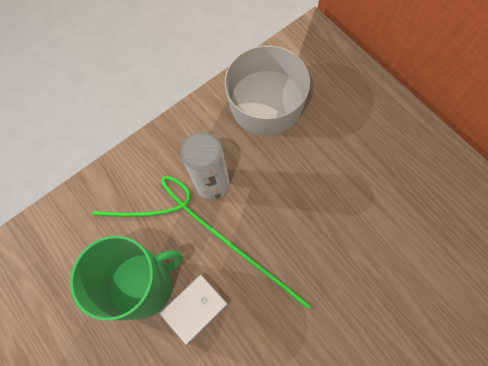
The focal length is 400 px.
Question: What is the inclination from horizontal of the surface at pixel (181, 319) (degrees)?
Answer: 0 degrees.

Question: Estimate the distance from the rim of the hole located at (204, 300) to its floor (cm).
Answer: 0.4 cm.

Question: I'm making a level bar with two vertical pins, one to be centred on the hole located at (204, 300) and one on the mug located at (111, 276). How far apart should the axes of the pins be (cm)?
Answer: 10.1 cm.

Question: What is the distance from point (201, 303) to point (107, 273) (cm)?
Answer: 14.1 cm.

